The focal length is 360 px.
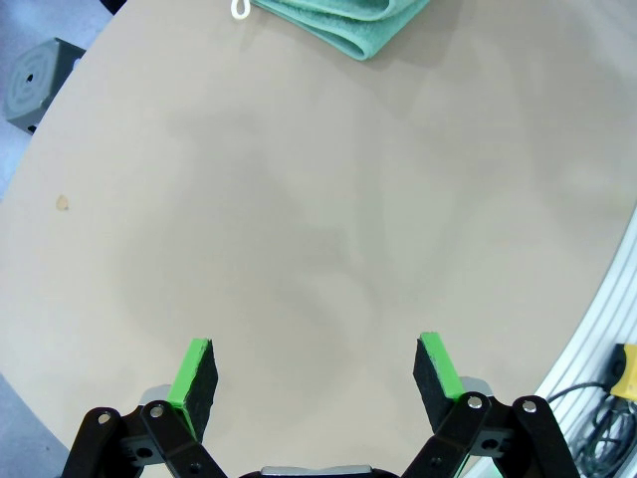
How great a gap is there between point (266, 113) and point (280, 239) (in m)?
0.112

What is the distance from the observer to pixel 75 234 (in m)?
0.309

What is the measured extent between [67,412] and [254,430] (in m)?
0.230

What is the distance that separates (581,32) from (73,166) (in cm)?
58.6

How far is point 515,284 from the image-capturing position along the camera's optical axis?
29.1 centimetres

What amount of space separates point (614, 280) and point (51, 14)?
236.5cm

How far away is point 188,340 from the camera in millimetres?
304

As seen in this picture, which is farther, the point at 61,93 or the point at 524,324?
the point at 61,93

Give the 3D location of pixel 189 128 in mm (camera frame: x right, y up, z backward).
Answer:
(-116, 105, -303)

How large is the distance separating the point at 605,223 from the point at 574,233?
47 mm

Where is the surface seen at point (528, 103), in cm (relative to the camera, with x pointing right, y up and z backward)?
(20.3, 13.7, -28.9)

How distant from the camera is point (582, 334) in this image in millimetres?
414

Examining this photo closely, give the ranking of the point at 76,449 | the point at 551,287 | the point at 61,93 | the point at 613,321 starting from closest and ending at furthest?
the point at 76,449, the point at 551,287, the point at 61,93, the point at 613,321

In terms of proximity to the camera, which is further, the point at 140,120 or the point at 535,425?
the point at 140,120

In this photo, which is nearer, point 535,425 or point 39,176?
point 535,425

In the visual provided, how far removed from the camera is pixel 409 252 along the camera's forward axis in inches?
11.61

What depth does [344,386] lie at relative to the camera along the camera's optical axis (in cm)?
29.8

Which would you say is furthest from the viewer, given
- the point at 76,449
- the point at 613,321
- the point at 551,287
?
the point at 613,321

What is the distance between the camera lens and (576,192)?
0.287m

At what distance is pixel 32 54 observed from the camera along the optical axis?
0.790 m

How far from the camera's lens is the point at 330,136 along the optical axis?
0.976ft

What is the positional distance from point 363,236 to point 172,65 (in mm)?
247

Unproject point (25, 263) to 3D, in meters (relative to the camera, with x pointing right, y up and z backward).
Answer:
(-0.330, -0.021, -0.313)
